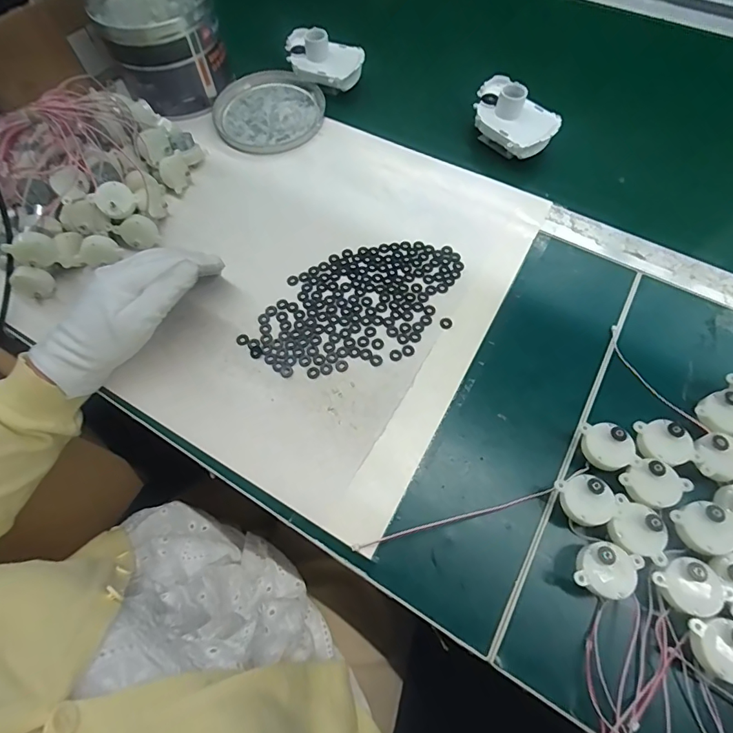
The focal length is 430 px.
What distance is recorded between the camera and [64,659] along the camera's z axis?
0.216 meters

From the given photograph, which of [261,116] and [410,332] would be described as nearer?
[410,332]

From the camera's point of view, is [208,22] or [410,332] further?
[208,22]

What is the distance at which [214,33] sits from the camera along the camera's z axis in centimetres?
45.4

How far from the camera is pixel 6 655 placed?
0.667 ft

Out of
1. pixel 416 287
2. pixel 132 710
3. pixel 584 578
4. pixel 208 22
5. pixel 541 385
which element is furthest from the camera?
pixel 208 22

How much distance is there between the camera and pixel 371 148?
456 millimetres

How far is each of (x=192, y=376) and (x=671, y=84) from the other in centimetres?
77.2

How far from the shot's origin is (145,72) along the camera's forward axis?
0.440 metres

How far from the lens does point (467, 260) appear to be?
0.413 meters

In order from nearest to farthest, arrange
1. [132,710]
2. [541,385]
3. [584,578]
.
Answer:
[132,710] → [584,578] → [541,385]

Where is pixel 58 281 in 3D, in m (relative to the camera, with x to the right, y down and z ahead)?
(-0.292, -0.081, 0.401)

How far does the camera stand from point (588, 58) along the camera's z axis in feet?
2.065

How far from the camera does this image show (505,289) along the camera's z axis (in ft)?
1.312

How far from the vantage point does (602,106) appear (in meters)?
0.665

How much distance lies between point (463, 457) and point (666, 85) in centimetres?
66.9

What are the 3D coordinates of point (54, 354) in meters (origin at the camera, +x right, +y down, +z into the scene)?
(-0.238, -0.010, 0.326)

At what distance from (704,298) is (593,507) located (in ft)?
0.784

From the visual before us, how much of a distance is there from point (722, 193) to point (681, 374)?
599 mm

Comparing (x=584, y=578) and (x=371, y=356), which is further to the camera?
(x=371, y=356)

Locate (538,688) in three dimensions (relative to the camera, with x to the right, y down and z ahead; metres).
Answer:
(0.106, 0.198, 0.284)

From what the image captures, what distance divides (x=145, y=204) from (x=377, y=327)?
0.257m

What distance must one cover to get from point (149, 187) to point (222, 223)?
76 millimetres
